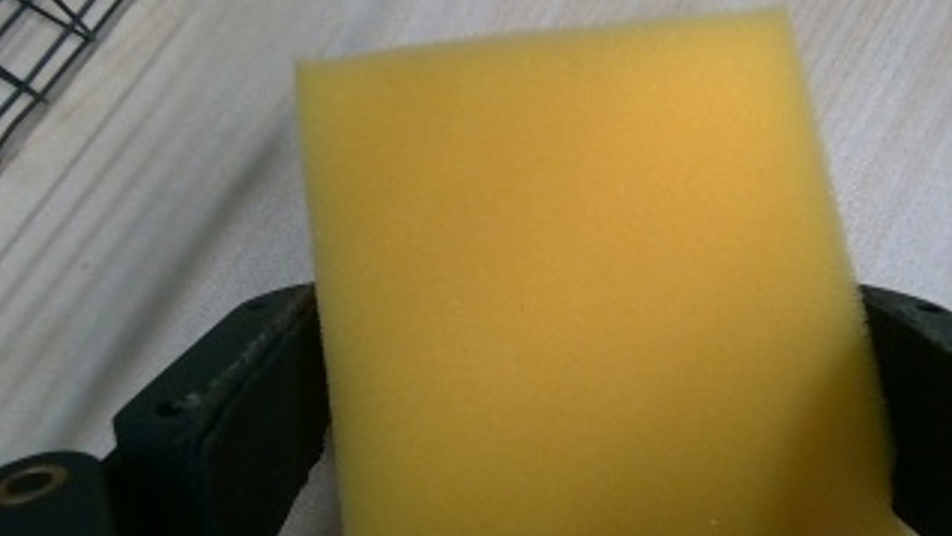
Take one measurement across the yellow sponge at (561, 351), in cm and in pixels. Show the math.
Real span: about 6.8 cm
Endpoints: (331, 377), (861, 318)
Span in pixels = sqrt((861 - 331)^2 + (377 - 318)^2) = 533 px
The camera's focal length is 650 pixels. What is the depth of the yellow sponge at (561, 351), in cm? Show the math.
Depth = focal length * real span / span in pixels = 650 * 6.8 / 533 = 8.3 cm
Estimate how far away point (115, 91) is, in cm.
11.3
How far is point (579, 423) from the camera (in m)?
0.08
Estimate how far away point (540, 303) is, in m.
0.08
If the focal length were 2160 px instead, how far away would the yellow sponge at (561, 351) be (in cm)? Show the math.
Depth = focal length * real span / span in pixels = 2160 * 6.8 / 533 = 27.6 cm
